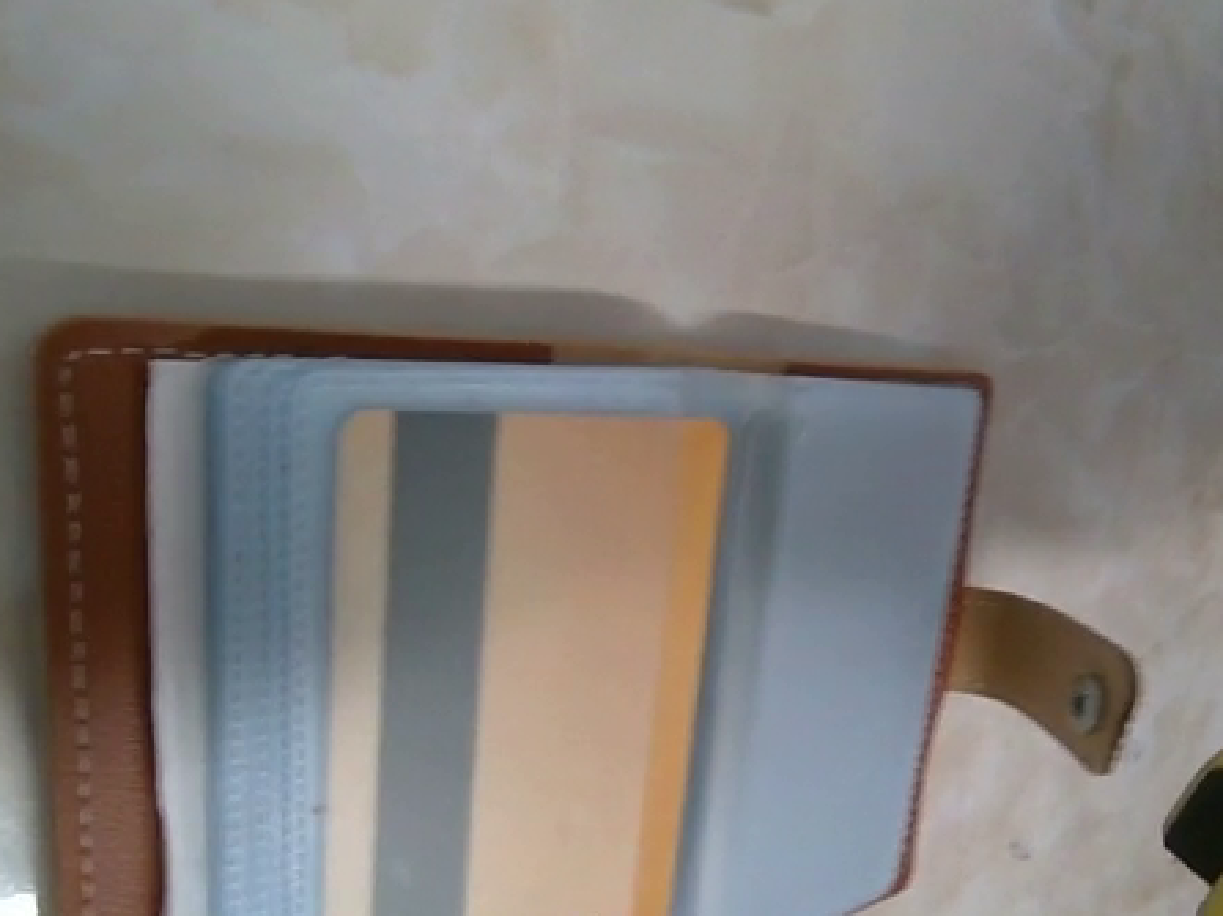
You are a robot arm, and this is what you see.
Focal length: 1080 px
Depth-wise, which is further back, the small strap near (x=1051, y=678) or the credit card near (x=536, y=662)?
The small strap lies farther out.

